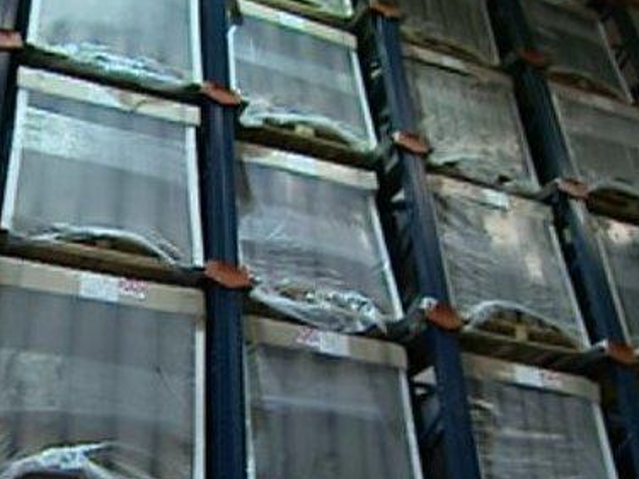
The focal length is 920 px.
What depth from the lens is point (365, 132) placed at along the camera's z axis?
647cm

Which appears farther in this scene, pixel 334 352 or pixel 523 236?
pixel 523 236

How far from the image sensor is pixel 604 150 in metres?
7.73

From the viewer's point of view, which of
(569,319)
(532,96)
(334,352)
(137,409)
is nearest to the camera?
(137,409)

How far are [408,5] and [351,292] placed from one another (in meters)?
3.14

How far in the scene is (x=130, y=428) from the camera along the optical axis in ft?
13.8

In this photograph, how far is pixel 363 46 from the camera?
7.40m

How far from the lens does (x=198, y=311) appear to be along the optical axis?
4788 millimetres

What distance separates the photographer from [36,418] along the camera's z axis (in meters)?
4.00

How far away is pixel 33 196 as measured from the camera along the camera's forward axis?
15.3 feet

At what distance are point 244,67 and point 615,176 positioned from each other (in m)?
3.03

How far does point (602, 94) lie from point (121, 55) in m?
4.51

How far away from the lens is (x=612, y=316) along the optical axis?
21.4ft

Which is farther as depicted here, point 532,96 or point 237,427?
point 532,96

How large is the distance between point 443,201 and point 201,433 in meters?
2.70

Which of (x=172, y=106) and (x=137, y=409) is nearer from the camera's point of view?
(x=137, y=409)

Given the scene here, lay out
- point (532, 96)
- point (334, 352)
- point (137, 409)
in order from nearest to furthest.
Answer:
point (137, 409) → point (334, 352) → point (532, 96)

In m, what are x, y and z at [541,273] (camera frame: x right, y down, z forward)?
(1.39, 0.22, 6.47)

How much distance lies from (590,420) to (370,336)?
4.51 feet

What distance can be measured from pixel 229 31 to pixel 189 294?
2294 millimetres

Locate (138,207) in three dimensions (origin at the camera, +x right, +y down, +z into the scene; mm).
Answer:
(-986, -177, 4981)

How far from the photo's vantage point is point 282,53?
6.57m

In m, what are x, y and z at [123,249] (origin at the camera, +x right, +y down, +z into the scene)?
(-1.04, 0.06, 4.84)
